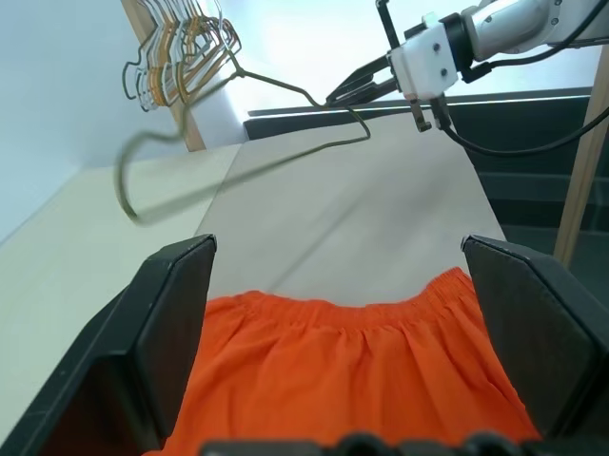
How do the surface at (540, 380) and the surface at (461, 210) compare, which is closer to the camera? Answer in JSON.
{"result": "surface at (540, 380)"}
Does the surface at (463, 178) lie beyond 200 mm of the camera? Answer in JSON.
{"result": true}
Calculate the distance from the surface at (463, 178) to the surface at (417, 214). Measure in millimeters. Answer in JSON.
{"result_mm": 90}
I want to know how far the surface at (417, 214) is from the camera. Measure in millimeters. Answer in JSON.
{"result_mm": 461}
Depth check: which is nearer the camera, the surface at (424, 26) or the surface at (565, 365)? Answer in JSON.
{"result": "surface at (565, 365)"}
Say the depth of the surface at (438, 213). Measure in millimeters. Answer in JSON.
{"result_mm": 452}
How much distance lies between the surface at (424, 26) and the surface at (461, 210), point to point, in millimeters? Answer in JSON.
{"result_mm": 220}
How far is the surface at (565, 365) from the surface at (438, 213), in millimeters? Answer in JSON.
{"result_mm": 406}
